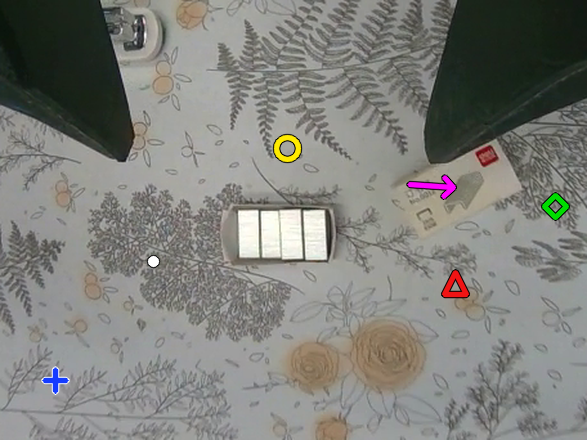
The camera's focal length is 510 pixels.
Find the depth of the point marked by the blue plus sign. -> approximately 31.4 cm
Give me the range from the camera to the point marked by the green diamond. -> approximately 25.8 cm
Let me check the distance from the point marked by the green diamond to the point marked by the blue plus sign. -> approximately 30.8 cm
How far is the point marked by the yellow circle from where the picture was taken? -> approximately 28.0 cm
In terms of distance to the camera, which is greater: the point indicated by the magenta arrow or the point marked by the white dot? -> the point marked by the white dot
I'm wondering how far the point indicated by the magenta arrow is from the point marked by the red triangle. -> approximately 5.4 cm
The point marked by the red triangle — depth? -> approximately 26.9 cm
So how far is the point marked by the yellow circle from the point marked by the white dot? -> approximately 10.4 cm
